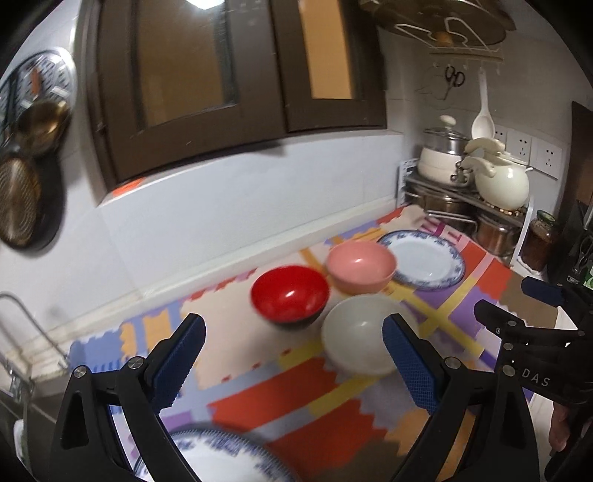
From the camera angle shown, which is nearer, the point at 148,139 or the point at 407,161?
the point at 148,139

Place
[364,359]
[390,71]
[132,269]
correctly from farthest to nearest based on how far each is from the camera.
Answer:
1. [390,71]
2. [132,269]
3. [364,359]

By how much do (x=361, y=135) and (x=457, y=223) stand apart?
351 millimetres

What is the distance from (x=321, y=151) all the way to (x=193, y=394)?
0.511 metres

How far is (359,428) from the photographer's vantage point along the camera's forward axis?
20.9cm

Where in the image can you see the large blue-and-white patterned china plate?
[222, 460]

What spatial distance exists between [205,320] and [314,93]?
1.814ft

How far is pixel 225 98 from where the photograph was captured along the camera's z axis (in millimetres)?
333

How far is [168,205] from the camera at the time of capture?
0.351m

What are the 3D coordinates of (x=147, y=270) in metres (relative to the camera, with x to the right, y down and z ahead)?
(-0.285, 0.036, 0.378)

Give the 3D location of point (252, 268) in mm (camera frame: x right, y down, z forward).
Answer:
(-88, 34, 478)

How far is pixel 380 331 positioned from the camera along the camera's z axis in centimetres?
31.8

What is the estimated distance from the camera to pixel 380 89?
1.708ft

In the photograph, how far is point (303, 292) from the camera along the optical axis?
1.263 ft

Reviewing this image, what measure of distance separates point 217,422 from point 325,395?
150 mm

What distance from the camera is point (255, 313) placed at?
388mm

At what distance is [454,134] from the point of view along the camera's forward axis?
42.3 centimetres

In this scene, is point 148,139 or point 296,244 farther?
point 296,244
